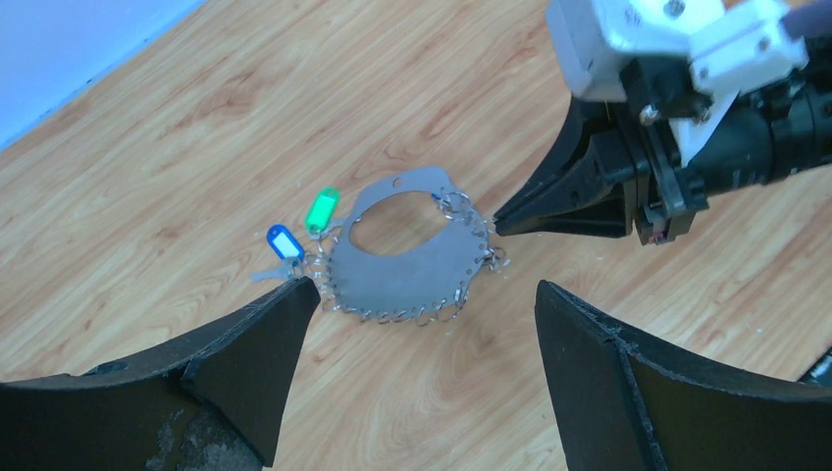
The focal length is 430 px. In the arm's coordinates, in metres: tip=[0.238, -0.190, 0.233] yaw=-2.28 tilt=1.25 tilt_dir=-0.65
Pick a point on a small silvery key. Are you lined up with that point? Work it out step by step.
Small silvery key: pixel (267, 275)
Where the gripper would land, going straight down: (465, 352)
Gap right in the picture ~ -0.185 m
Gap up in the picture ~ 0.071 m
Picture right, in the arm's axes = (cos(yaw), sin(yaw)) = (cos(-2.28), sin(-2.28)) = (-0.651, -0.759)
Picture up, in the arm's axes = (-sin(yaw), cos(yaw)) = (0.759, -0.651)
Move = gap right * picture right + gap up * picture up = -0.185 * (-0.651, -0.759) + 0.071 * (0.759, -0.651) = (0.174, 0.094) m
Target = tip + move = (0.238, -0.190) + (0.174, 0.094) = (0.412, -0.096) m
Distance to move = sqrt(0.174**2 + 0.094**2) = 0.198 m
Lined up (within 0.02 m)? 0.198 >= 0.02, so no
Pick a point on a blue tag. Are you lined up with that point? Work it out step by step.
Blue tag: pixel (283, 241)
Where the gripper would land, going straight down: (465, 352)
Gap right in the picture ~ -0.168 m
Gap up in the picture ~ 0.101 m
Picture right, in the arm's axes = (cos(yaw), sin(yaw)) = (cos(-2.28), sin(-2.28)) = (-0.651, -0.759)
Picture up, in the arm's axes = (-sin(yaw), cos(yaw)) = (0.759, -0.651)
Move = gap right * picture right + gap up * picture up = -0.168 * (-0.651, -0.759) + 0.101 * (0.759, -0.651) = (0.186, 0.062) m
Target = tip + move = (0.238, -0.190) + (0.186, 0.062) = (0.424, -0.128) m
Distance to move = sqrt(0.186**2 + 0.062**2) = 0.196 m
Lined up (within 0.02 m)? 0.196 >= 0.02, so no
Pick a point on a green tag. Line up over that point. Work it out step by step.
Green tag: pixel (321, 209)
Where the gripper would land, going straight down: (465, 352)
Gap right in the picture ~ -0.133 m
Gap up in the picture ~ 0.132 m
Picture right, in the arm's axes = (cos(yaw), sin(yaw)) = (cos(-2.28), sin(-2.28)) = (-0.651, -0.759)
Picture up, in the arm's axes = (-sin(yaw), cos(yaw)) = (0.759, -0.651)
Move = gap right * picture right + gap up * picture up = -0.133 * (-0.651, -0.759) + 0.132 * (0.759, -0.651) = (0.187, 0.015) m
Target = tip + move = (0.238, -0.190) + (0.187, 0.015) = (0.425, -0.175) m
Distance to move = sqrt(0.187**2 + 0.015**2) = 0.188 m
Lined up before the move (within 0.02 m)? 0.188 >= 0.02, so no
